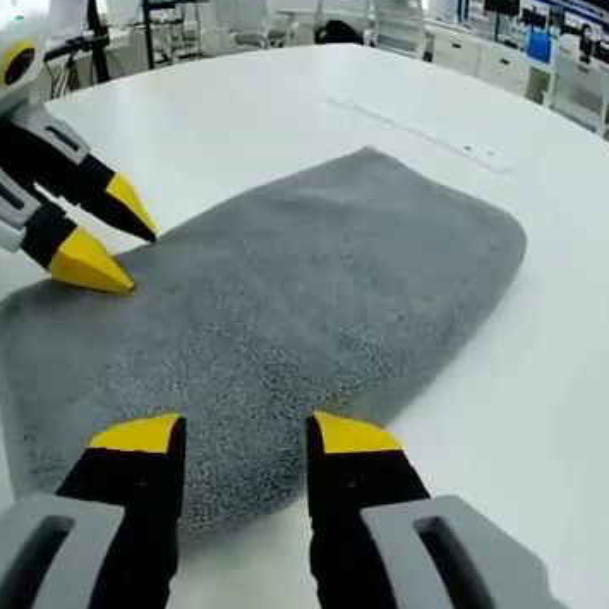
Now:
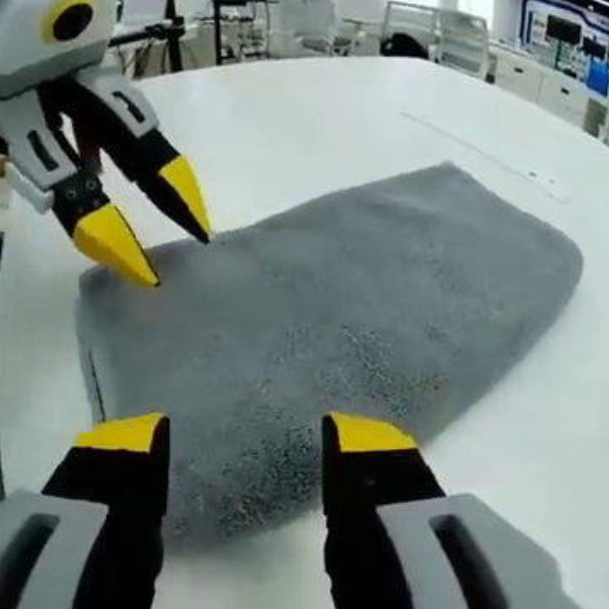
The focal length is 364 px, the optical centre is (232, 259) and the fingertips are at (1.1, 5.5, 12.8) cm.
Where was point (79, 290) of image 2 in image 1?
out of view
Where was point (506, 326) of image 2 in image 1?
[433, 321]
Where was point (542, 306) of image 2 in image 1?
[479, 291]
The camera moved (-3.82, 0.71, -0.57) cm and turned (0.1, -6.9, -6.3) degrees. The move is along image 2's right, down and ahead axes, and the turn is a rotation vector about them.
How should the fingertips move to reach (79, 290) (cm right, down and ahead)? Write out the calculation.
In image 1: out of view, so can't triangulate
Depth ~ 24.4 cm
Right of the camera ~ -10.9 cm
Down from the camera ~ 2.2 cm
From the fingertips = (right, down, depth) - fingertips = (-10.9, 2.2, 24.4) - (1.1, 5.5, 12.8) = (-12.0, -3.3, 11.6) cm
Between the fingers? no
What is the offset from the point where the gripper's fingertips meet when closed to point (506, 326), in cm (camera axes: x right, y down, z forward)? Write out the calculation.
In image 1: (433, 321)
Lens distortion: too large to triangulate
Depth ~ 19.5 cm
Right of the camera ~ 18.9 cm
Down from the camera ~ 4.6 cm
From the fingertips = (right, down, depth) - fingertips = (18.9, 4.6, 19.5) - (1.1, 5.5, 12.8) = (17.8, -0.9, 6.7) cm
Between the fingers? no
